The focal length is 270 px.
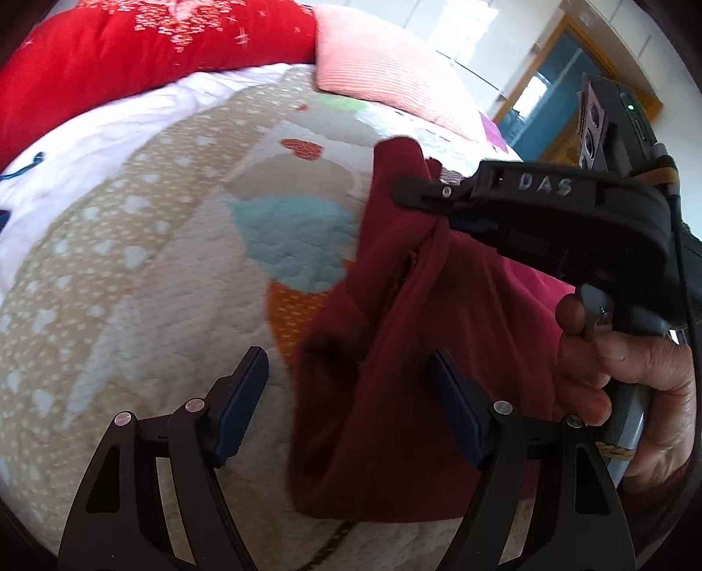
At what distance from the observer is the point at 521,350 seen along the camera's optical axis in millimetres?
157

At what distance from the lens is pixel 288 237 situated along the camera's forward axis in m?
0.174

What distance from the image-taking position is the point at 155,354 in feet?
0.325

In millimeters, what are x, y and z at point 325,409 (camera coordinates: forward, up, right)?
(116, -56, -10)

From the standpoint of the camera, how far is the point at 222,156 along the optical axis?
19.4 centimetres

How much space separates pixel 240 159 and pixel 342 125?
0.170 meters

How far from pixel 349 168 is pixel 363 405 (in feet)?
0.731

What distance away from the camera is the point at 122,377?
0.279ft

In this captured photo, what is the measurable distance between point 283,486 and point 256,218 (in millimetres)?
160

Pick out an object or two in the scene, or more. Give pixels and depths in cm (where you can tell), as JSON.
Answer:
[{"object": "pink pillow", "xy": [386, 75], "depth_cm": 36.4}, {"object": "doorway", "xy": [549, 92]}, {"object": "quilted bed cover", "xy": [154, 286], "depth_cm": 11.6}, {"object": "white sheet", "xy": [110, 123]}, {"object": "red flowered bolster", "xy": [132, 53]}, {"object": "dark red garment", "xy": [395, 352]}]

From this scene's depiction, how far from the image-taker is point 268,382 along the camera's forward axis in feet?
0.385

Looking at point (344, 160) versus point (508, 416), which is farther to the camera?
point (344, 160)

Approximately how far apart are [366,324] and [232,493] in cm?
10.1

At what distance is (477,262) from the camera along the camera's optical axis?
0.180 metres

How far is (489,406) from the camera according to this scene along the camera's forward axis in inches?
2.88

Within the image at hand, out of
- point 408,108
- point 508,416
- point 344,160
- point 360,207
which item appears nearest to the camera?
point 508,416

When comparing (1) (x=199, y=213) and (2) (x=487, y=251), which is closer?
(1) (x=199, y=213)

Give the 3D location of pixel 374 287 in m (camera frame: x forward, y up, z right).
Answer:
(0.130, 0.000, 0.013)
